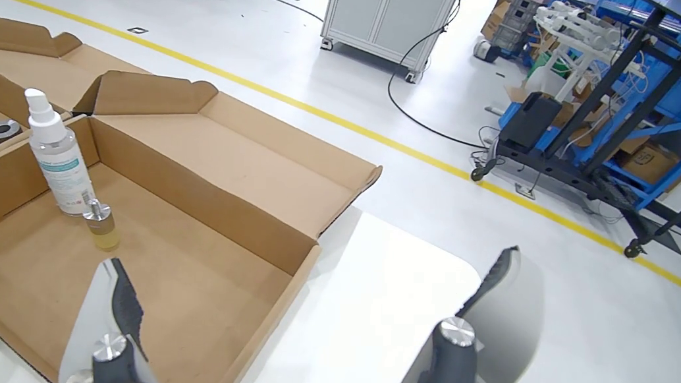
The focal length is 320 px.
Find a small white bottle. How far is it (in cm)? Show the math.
Pixel: (54, 146)
Edges: (37, 160), (76, 141)
Size in pixels = sqrt((76 - 37)**2 + (160 - 141)**2) = 43 px
True size ~ 4.2 cm
Distance = focal length * true size / size in pixels = 320 * 4.2 / 43 = 31.3 cm
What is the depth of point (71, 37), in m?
0.606
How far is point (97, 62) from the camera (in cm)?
60.3
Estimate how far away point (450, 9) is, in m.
2.082
